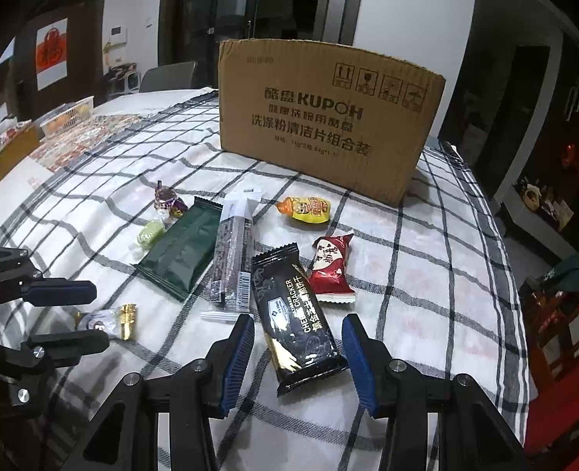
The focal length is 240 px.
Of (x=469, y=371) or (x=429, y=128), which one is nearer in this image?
(x=469, y=371)

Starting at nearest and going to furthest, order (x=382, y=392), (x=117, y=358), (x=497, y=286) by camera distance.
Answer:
(x=382, y=392) < (x=117, y=358) < (x=497, y=286)

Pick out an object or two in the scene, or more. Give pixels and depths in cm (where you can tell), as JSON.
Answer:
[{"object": "red stool", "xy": [572, 415]}, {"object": "clear-wrapped bar", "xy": [234, 252]}, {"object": "basket", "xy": [67, 114]}, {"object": "dark green pack", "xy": [182, 248], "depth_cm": 16.3}, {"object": "cardboard box", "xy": [326, 120], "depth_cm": 21.3}, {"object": "small box", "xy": [11, 151]}]

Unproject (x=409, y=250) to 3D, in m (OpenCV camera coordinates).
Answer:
(0.108, 0.012, 0.196)

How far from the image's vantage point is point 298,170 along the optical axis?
26.9cm

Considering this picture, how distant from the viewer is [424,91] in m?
0.150

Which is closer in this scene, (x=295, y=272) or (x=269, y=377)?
(x=269, y=377)

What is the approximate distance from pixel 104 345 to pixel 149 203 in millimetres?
154

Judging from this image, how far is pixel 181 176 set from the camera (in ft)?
0.825

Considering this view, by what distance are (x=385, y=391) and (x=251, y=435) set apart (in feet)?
0.258

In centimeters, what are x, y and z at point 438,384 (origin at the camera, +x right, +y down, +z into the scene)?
(5.1, 5.0, 5.8)

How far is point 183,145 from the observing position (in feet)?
1.036

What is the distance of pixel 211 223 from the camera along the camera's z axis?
0.183 metres

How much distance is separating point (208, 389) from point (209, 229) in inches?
5.22

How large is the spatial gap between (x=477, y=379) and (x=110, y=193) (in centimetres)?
40.3

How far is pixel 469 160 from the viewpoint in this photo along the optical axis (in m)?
2.532

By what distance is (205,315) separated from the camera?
0.137 meters

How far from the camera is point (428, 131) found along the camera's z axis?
0.176 m
